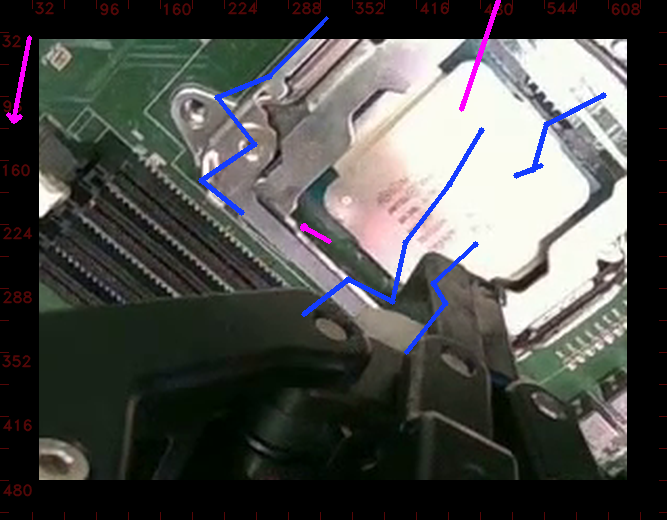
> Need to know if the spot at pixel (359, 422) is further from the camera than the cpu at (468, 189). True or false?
False.
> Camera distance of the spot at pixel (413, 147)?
16.8 cm.
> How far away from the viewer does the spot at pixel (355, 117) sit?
16.7 cm.
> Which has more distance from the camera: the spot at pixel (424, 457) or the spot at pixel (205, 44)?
The spot at pixel (205, 44).
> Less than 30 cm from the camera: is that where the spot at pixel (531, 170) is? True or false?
True.
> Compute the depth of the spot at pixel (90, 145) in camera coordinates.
17.1 cm.
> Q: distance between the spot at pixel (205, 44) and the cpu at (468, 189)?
5.9 cm.
